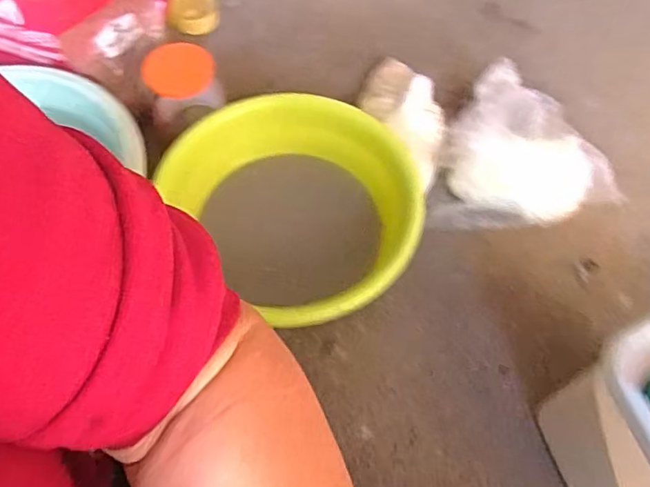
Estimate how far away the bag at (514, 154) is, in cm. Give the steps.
Edge pixels: (428, 196), (623, 196)
Real size ≈ 28.7 cm
Apparent size = 623 - 428 = 195 px
Focal length ≈ 530 px
Distance from the camera = focal length * real size / apparent size = 530 * 28.7 / 195 = 78.0 cm
